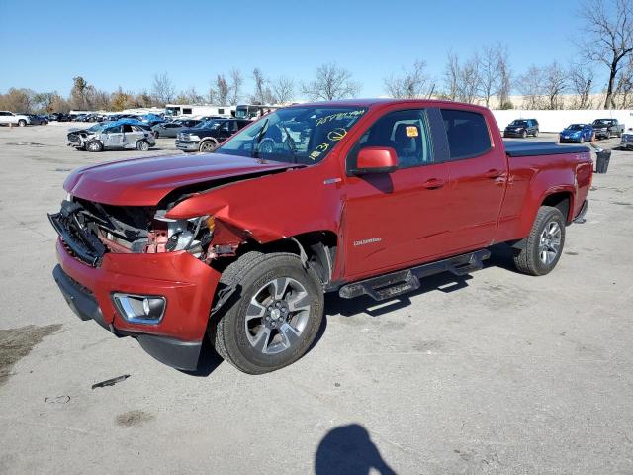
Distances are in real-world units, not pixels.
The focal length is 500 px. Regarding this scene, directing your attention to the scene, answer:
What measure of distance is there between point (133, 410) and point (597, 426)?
287 centimetres

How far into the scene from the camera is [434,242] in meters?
4.57

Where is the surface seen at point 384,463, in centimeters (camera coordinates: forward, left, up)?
(272, -37, -122)

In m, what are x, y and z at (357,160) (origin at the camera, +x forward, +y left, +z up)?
(3.76, -0.31, 0.57)

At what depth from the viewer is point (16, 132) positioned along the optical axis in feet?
154

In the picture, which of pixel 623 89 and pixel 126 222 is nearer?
pixel 126 222

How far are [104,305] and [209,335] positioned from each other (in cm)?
70

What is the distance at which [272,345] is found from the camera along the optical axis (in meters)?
3.64

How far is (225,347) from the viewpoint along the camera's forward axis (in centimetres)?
332

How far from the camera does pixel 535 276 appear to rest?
5973 millimetres

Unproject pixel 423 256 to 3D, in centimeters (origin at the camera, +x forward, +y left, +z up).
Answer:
(453, -97, -17)

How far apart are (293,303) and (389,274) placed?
1.00 meters

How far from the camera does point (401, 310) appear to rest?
482 cm

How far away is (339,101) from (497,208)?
76.1 inches

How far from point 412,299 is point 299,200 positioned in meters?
2.14

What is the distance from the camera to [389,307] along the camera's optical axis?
4883 millimetres

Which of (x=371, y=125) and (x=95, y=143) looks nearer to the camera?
(x=371, y=125)

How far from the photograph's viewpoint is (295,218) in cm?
343

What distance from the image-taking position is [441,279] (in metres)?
5.76

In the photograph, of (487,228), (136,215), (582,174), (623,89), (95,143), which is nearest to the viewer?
(136,215)

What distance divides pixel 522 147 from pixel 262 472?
4.74m

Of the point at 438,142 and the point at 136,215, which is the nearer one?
the point at 136,215

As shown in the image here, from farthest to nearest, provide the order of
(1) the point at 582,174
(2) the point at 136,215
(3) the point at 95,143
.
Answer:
(3) the point at 95,143
(1) the point at 582,174
(2) the point at 136,215
